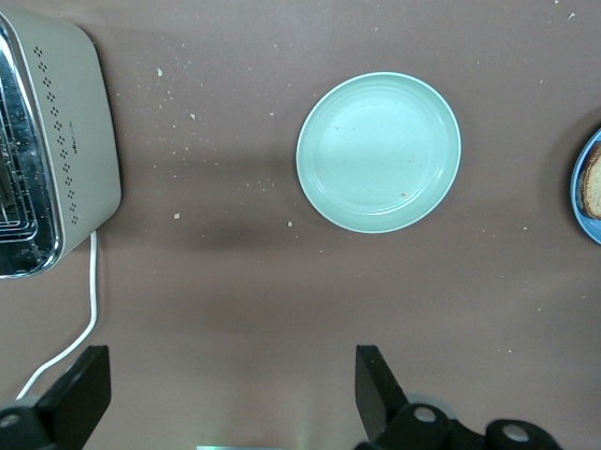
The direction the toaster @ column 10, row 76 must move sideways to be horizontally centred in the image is right.
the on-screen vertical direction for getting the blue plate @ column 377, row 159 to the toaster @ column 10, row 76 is up
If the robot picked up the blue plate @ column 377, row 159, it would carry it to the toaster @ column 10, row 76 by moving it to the left in the frame.
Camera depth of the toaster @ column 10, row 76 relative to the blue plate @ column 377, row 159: closer.
